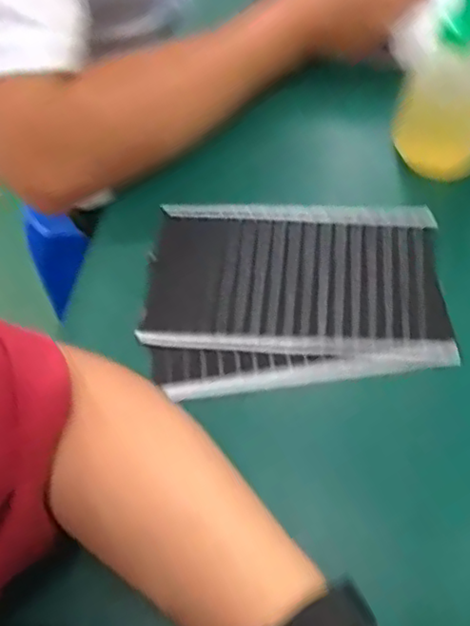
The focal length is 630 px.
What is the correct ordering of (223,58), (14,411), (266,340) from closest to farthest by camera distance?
(14,411), (266,340), (223,58)

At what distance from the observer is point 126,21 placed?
0.60 metres

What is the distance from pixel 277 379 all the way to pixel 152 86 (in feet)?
0.72

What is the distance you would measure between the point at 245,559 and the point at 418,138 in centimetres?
31.5

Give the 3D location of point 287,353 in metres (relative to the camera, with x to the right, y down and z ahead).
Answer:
(0.035, 0.026, 0.411)

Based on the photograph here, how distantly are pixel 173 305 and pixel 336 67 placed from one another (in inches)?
9.46

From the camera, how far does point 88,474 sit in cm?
30.0

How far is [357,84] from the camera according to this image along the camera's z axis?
1.697ft

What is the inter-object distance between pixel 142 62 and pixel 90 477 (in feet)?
0.94

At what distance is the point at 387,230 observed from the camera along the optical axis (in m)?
0.45

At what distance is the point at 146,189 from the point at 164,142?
4.0cm

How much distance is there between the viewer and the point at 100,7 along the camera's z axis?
554 mm

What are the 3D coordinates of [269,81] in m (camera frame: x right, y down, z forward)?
(0.028, -0.186, 0.498)

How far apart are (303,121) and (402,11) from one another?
4.56 inches

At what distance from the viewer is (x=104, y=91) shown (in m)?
0.43

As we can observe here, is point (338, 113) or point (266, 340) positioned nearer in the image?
point (266, 340)

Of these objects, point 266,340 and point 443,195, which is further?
point 443,195

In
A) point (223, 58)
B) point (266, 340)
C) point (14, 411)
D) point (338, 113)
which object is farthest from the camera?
point (338, 113)

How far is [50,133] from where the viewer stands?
443 mm

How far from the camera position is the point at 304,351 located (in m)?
0.41

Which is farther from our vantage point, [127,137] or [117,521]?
[127,137]

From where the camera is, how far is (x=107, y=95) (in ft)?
1.42

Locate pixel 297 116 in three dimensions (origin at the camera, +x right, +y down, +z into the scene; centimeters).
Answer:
(5.3, -16.7, 52.5)
